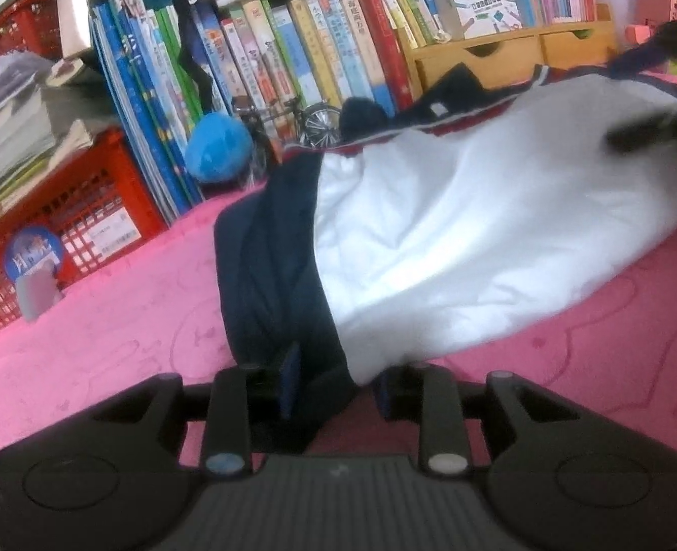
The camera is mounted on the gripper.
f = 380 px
<question>What's the range from the camera to the point at (490, 361)?
(A) 4.0cm
(B) 27.5cm
(C) 14.4cm
(D) 7.6cm</question>
<answer>C</answer>
<question>Need the farther of the point at (175, 225) and the point at (50, 94) from the camera.
(A) the point at (175, 225)
(B) the point at (50, 94)</question>
<answer>A</answer>
<question>Quick sanity check: the point at (347, 407) more than 26cm out from the camera?
(A) Yes
(B) No</question>
<answer>B</answer>
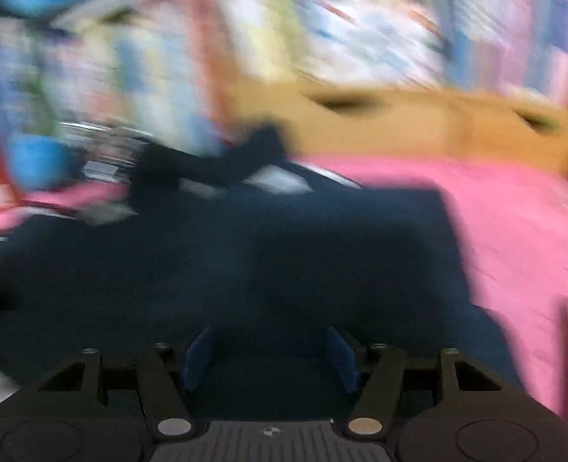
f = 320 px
<question>What's the range from the camera to the point at (269, 173)?
(A) 12.6cm
(B) 29.1cm
(C) 19.1cm</question>
<answer>B</answer>
<question>Need the farther of the point at (186, 42) and the point at (440, 429) from the camera.
(A) the point at (186, 42)
(B) the point at (440, 429)</question>
<answer>A</answer>
<question>Quick sanity check: the point at (256, 55) more than 70cm out from the camera?
(A) Yes
(B) No</question>
<answer>B</answer>
